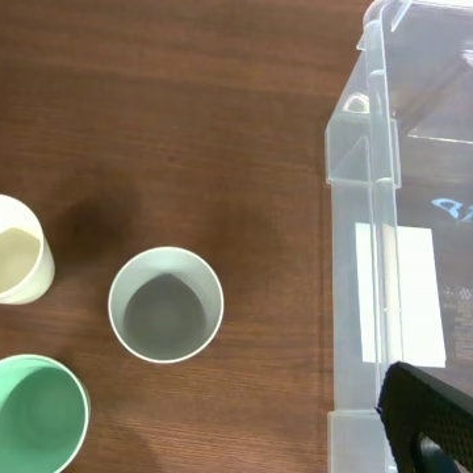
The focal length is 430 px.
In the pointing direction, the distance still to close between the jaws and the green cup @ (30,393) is 0.175 m.
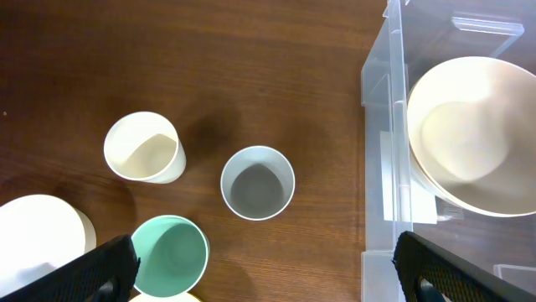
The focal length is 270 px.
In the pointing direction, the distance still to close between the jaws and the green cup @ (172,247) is 0.176 m.
